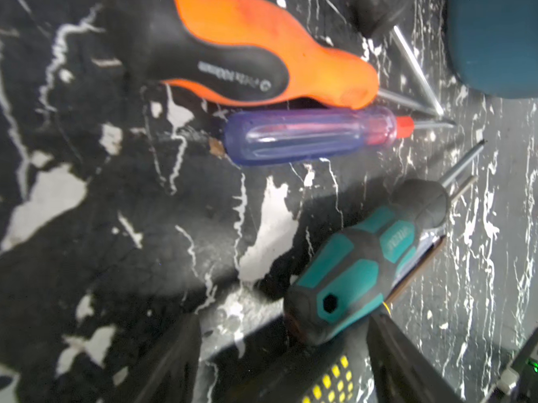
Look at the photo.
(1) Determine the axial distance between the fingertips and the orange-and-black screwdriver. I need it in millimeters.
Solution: 8 mm.
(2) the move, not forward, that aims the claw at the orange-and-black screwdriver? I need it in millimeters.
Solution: Left by 21 mm, then up by 87 mm.
